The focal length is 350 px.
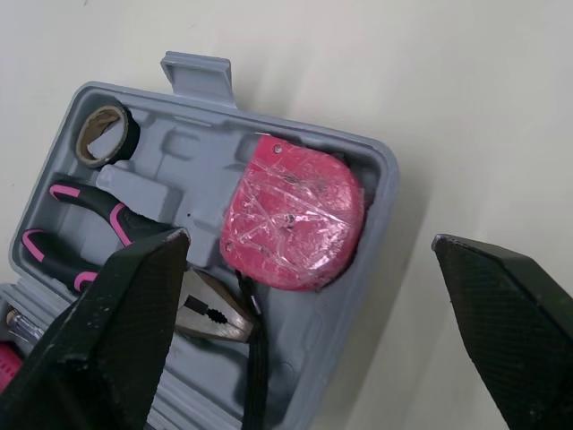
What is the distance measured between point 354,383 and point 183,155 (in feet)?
0.436

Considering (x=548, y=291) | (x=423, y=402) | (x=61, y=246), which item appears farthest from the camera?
(x=61, y=246)

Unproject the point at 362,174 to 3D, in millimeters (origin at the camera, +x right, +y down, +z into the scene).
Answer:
(29, -17, 138)

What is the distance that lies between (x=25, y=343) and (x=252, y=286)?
0.153 metres

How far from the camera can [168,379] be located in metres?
0.151

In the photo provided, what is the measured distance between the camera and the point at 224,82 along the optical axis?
0.511 feet

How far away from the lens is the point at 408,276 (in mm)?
136

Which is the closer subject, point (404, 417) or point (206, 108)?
point (404, 417)

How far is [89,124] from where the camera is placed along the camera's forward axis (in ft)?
0.679

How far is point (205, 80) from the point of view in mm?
159

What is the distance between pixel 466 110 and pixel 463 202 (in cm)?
3.8

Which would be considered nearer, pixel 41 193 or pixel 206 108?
pixel 206 108

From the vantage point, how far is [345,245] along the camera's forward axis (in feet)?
0.419

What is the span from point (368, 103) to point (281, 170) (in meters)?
0.050

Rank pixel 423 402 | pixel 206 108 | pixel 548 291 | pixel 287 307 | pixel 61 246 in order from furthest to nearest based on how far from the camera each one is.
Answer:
pixel 61 246, pixel 206 108, pixel 287 307, pixel 423 402, pixel 548 291

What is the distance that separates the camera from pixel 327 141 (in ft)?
0.465

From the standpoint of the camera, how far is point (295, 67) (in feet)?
0.570

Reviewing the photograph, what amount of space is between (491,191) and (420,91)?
5.0cm

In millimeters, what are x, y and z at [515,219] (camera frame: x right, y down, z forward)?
(82, 0, 125)

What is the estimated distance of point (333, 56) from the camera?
0.167 meters

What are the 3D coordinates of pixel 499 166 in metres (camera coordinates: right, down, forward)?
(0.079, -0.020, 0.130)

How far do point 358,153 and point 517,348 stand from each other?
0.086 metres

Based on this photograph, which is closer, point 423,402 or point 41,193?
point 423,402
